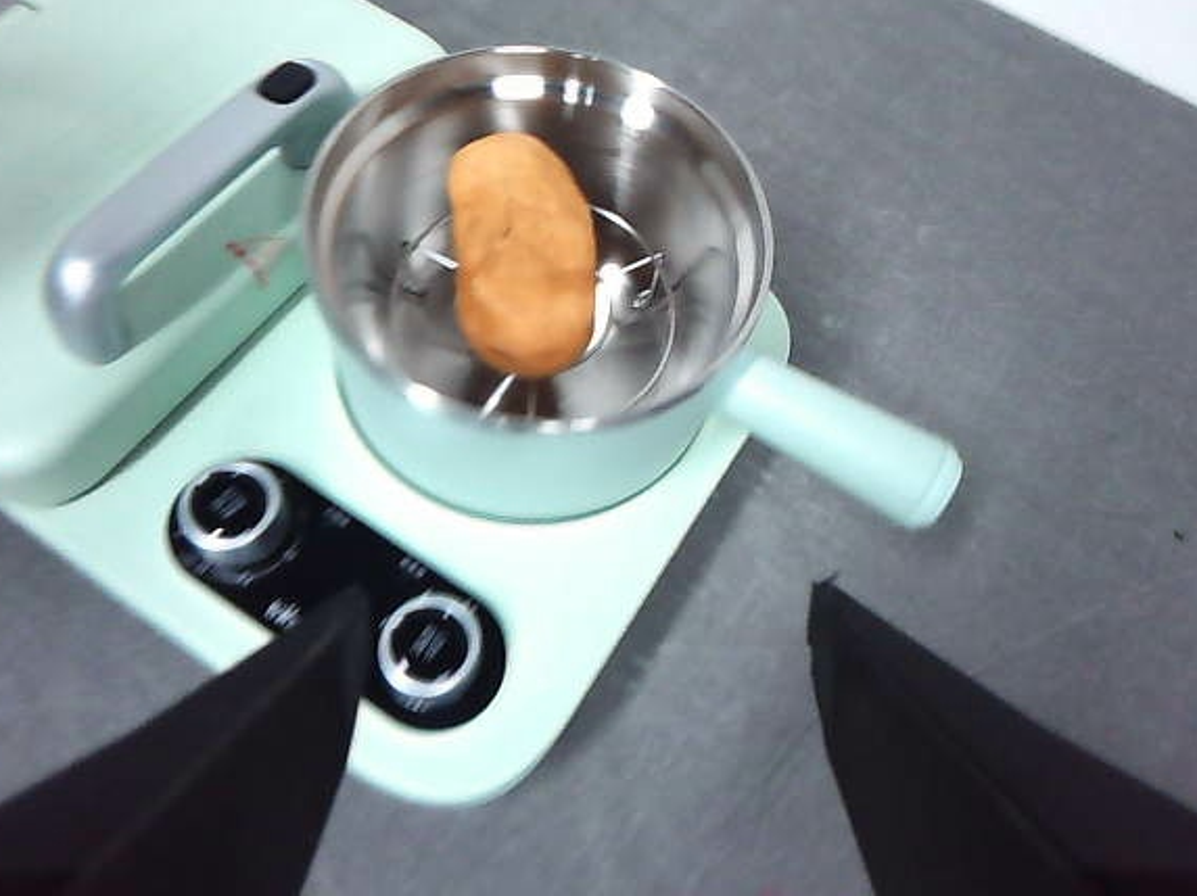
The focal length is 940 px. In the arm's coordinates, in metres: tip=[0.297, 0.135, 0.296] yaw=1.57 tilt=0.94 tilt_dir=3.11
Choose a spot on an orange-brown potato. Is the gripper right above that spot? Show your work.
Orange-brown potato: at (523, 255)
Going straight down, the gripper lands at: (541, 864)
Error right in the image ≈ -0.016 m
Error up in the image ≈ 0.162 m
Image right, in the arm's axes = (cos(yaw), sin(yaw)) = (cos(1.57), sin(1.57)) = (0.001, 1.000)
Image up, in the arm's axes = (-sin(yaw), cos(yaw)) = (-1.000, 0.001)
Move = error right × image right + error up × image up = -0.016 × (0.001, 1.000) + 0.162 × (-1.000, 0.001) = (-0.162, -0.016) m
Target = tip + move = (0.297, 0.135) + (-0.162, -0.016) = (0.135, 0.119) m
Distance to move = √((-0.162)² + (-0.016)²) = 0.163 m
Lined up (within 0.02 m)? 0.163 ≥ 0.02, so no
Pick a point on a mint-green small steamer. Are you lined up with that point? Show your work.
Mint-green small steamer: at (531, 460)
Going straight down, the gripper lands at: (541, 864)
Error right in the image ≈ -0.010 m
Error up in the image ≈ 0.101 m
Image right, in the arm's axes = (cos(yaw), sin(yaw)) = (cos(1.57), sin(1.57)) = (0.001, 1.000)
Image up, in the arm's axes = (-sin(yaw), cos(yaw)) = (-1.000, 0.001)
Move = error right × image right + error up × image up = -0.010 × (0.001, 1.000) + 0.101 × (-1.000, 0.001) = (-0.101, -0.010) m
Target = tip + move = (0.297, 0.135) + (-0.101, -0.010) = (0.196, 0.125) m
Distance to move = √((-0.101)² + (-0.010)²) = 0.101 m
Lined up (within 0.02 m)? 0.101 ≥ 0.02, so no
